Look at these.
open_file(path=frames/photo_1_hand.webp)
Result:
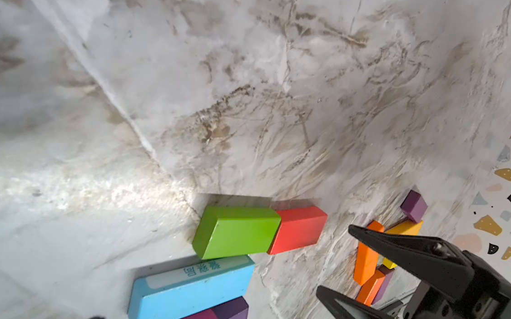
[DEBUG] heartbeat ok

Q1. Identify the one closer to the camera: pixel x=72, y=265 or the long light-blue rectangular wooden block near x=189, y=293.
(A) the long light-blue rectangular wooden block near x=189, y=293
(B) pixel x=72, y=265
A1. (B)

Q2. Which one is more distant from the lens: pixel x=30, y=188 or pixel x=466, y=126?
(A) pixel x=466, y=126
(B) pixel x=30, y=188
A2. (A)

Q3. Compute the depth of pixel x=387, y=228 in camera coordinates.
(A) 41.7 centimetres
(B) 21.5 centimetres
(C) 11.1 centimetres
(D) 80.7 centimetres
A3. (A)

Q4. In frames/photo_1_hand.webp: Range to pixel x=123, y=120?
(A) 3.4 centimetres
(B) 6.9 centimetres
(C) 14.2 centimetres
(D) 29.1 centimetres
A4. (C)

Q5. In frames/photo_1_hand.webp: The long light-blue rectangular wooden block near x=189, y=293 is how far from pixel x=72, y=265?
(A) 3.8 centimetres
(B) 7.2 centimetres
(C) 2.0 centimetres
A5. (B)

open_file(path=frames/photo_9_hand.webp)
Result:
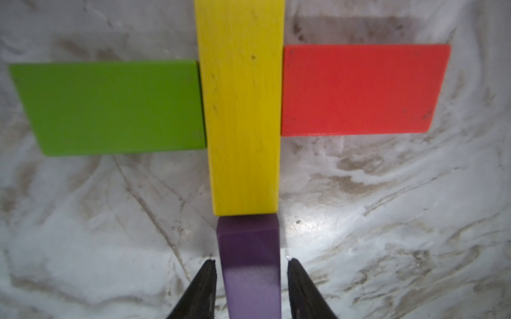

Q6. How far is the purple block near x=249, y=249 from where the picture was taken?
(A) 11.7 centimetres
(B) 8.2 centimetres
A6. (B)

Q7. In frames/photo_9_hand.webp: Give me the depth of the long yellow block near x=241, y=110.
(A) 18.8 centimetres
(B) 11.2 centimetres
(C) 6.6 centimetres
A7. (C)

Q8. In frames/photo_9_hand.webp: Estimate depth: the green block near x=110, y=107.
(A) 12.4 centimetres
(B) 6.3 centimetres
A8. (B)

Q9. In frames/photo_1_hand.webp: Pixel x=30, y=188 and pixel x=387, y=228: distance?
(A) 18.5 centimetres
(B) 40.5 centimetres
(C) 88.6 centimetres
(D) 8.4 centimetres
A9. (B)

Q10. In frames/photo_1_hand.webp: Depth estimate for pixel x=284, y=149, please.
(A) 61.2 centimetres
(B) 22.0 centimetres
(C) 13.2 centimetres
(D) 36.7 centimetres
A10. (B)

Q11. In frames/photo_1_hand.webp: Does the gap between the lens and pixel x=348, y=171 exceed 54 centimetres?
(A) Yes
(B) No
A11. (B)

